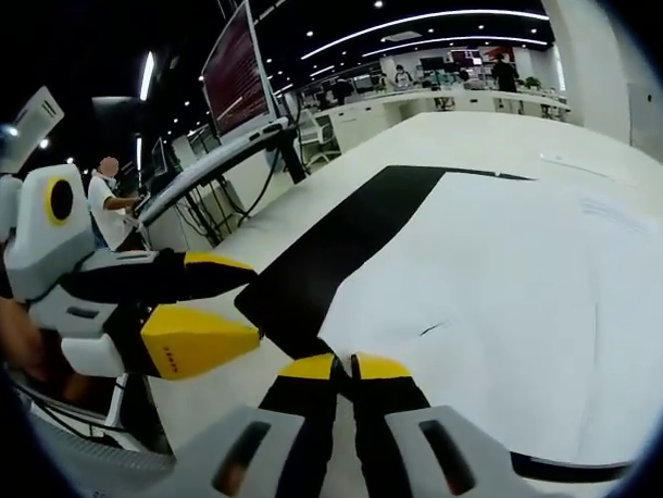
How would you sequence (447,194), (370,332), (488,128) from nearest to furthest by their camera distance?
(370,332)
(447,194)
(488,128)

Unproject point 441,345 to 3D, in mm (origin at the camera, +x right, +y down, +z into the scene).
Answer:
(62, 54, 111)

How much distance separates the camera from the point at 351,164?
0.437 meters

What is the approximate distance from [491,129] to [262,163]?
5.658 feet

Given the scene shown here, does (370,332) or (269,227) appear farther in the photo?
(269,227)

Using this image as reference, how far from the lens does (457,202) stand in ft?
0.712

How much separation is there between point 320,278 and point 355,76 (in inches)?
234.56

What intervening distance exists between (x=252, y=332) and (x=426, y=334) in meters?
0.098

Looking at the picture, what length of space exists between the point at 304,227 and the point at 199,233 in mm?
1519

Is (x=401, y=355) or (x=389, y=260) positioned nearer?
(x=401, y=355)

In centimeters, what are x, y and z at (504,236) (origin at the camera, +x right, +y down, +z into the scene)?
(14.6, -1.2, 15.4)

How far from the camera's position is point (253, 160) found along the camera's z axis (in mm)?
1724

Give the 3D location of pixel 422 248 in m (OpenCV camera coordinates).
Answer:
(0.076, -0.001, 0.183)

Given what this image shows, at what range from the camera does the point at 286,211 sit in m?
0.349

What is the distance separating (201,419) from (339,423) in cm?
10.8

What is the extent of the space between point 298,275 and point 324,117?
3155mm

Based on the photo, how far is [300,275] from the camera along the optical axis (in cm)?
21.2

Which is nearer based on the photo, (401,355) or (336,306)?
(401,355)

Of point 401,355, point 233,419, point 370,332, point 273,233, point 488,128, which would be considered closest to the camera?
point 233,419

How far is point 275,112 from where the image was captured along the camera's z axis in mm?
289

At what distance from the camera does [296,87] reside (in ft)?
14.542

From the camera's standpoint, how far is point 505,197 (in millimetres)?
193

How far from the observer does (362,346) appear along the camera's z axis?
0.431ft
